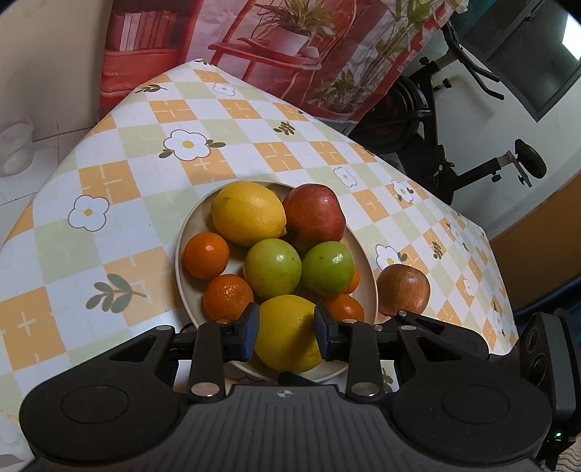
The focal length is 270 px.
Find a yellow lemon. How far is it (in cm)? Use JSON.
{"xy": [287, 334], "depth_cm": 15.3}
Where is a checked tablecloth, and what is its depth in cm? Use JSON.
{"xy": [109, 182], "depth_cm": 21.2}
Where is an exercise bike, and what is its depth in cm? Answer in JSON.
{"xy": [429, 115], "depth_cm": 111.3}
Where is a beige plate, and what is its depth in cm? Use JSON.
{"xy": [180, 254], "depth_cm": 18.8}
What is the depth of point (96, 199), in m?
0.198
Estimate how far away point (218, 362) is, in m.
0.074
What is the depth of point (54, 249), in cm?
15.9
